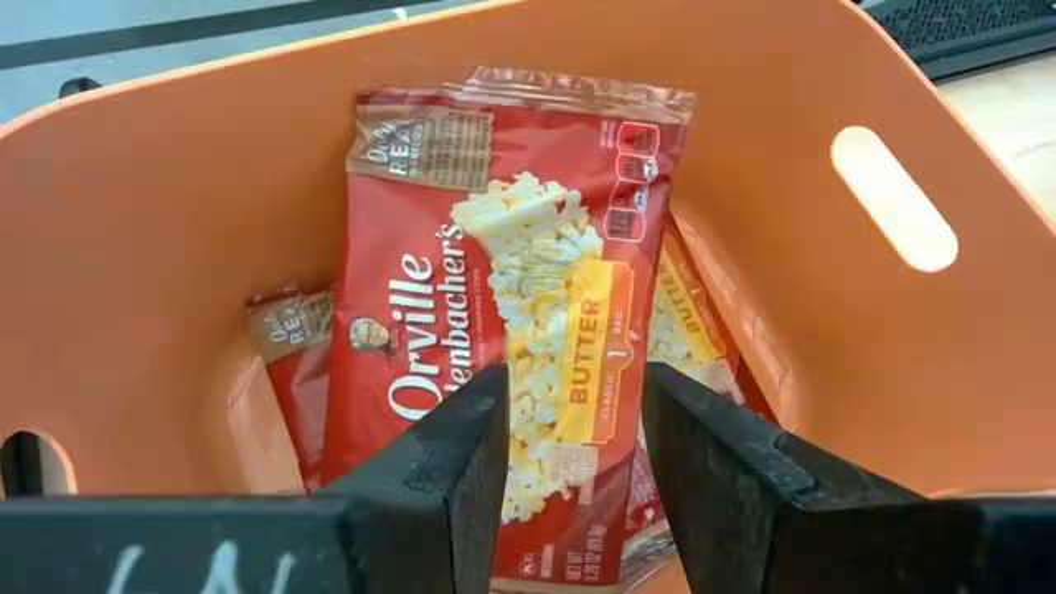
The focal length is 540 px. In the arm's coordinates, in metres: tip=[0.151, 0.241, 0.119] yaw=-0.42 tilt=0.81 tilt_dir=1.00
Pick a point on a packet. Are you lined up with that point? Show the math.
Packet: at (512, 165)
Spot straight below the gripper: (527, 456)
Offset right in the picture: about -0.012 m
Offset up in the picture: about 0.086 m
Picture right, in the arm's axes = (cos(yaw), sin(yaw)) = (cos(-0.42), sin(-0.42)) = (0.913, -0.408)
Picture up, in the arm's axes = (-sin(yaw), cos(yaw)) = (0.408, 0.913)
Move = offset right * picture right + offset up * picture up = -0.012 * (0.913, -0.408) + 0.086 * (0.408, 0.913) = (0.024, 0.083) m
Target = tip + move = (0.151, 0.241) + (0.024, 0.083) = (0.175, 0.324) m
Length of the move = sqrt(0.024^2 + 0.083^2) = 0.086 m
Lined up (within 0.02 m)? 0.086 >= 0.02, so no
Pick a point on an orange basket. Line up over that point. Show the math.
Orange basket: at (174, 172)
Spot straight below the gripper: (527, 456)
Offset right in the picture: about -0.117 m
Offset up in the picture: about 0.077 m
Picture right, in the arm's axes = (cos(yaw), sin(yaw)) = (cos(-0.42), sin(-0.42)) = (0.913, -0.408)
Picture up, in the arm's axes = (-sin(yaw), cos(yaw)) = (0.408, 0.913)
Move = offset right * picture right + offset up * picture up = -0.117 * (0.913, -0.408) + 0.077 * (0.408, 0.913) = (-0.075, 0.118) m
Target = tip + move = (0.151, 0.241) + (-0.075, 0.118) = (0.076, 0.359) m
Length of the move = sqrt((-0.075)^2 + 0.118^2) = 0.140 m
Lined up to begin with (within 0.02 m)? 0.140 >= 0.02, so no
